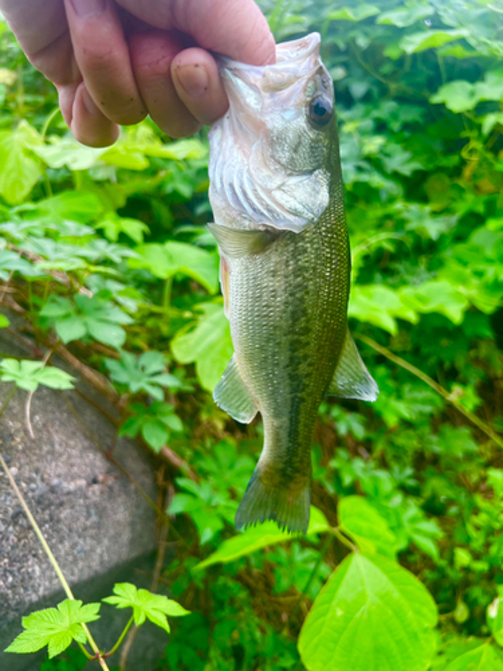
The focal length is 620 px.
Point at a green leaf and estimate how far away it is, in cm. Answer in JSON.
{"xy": [260, 540], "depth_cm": 27.8}
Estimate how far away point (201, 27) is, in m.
0.209
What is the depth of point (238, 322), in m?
0.222
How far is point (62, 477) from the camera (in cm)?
29.3
